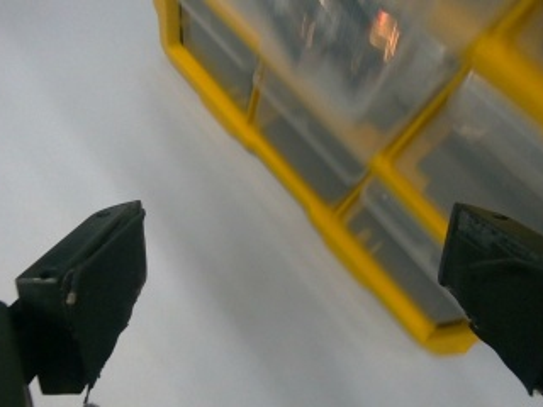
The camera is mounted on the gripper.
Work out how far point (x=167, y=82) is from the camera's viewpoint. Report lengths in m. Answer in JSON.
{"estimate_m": 0.388}
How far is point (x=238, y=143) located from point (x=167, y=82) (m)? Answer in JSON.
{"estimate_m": 0.104}
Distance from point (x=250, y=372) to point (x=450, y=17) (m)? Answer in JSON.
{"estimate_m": 0.263}
